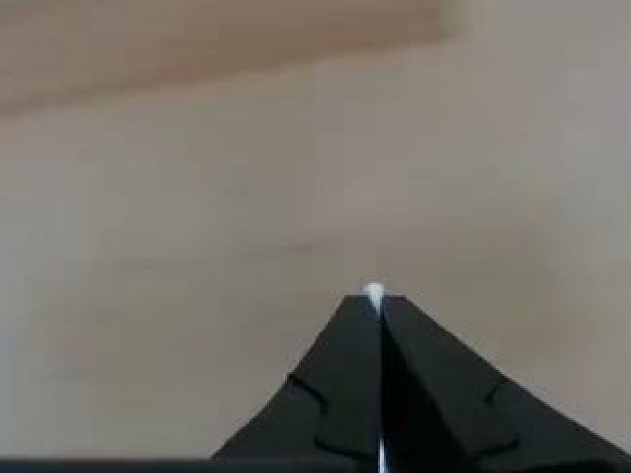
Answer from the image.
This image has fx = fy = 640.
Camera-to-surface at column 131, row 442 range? 128 millimeters
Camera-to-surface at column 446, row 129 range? 127 millimeters
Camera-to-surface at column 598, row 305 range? 133 millimeters
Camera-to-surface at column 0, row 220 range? 122 millimeters
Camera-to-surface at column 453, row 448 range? 63 millimeters
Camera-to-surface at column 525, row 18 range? 126 millimeters
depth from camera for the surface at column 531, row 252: 130 millimeters
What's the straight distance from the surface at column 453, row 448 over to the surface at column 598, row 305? 83 millimeters
